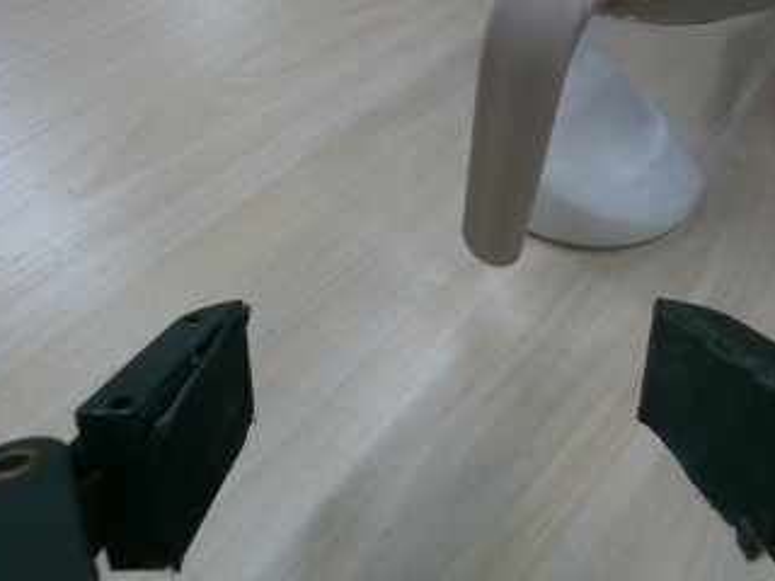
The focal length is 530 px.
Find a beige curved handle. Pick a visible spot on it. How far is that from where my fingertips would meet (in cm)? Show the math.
Where the fingertips would meet: at (451, 325), depth ≈ 11.4 cm
Beige curved handle: at (512, 134), depth ≈ 11.3 cm
Ahead = object depth - fingertip depth = 11.3 - 11.4 = -0.1 cm
Right of the fingertips ≈ 1.3 cm
Down from the fingertips ≈ -4.1 cm
Total distance = sqrt(ahead^2 + right^2 + down^2) = sqrt((-0.1)^2 + 1.3^2 + (-4.1)^2) = 4.3 cm
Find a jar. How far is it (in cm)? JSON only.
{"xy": [633, 182], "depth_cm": 17.8}
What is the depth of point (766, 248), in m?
0.17
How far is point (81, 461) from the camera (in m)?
0.06
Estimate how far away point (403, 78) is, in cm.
24.0
